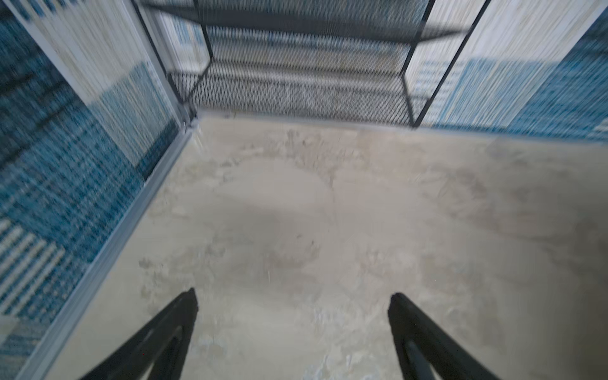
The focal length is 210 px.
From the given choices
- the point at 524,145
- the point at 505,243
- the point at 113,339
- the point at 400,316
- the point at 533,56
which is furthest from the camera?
the point at 524,145

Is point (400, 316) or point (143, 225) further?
point (143, 225)

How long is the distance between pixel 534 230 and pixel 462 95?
22.4 cm

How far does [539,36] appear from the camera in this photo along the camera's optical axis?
0.985ft

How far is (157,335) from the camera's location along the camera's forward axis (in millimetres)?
67

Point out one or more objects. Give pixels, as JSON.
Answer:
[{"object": "black rack", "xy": [296, 82]}]

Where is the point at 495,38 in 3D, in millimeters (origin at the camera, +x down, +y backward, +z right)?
(-197, -306, 290)

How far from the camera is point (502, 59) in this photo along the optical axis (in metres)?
0.323

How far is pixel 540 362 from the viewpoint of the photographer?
19.0cm

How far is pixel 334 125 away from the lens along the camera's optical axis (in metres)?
0.393

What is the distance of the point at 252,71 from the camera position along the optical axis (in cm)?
36.7

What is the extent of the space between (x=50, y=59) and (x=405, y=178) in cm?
46.4

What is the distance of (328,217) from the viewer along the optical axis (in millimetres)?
279

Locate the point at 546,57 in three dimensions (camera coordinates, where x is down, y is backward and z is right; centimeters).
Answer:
(-17.7, -31.7, 37.8)

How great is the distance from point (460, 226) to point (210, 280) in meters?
0.309

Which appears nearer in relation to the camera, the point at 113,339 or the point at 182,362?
the point at 182,362

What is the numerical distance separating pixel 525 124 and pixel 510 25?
0.193 m

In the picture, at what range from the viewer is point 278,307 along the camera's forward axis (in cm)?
21.8
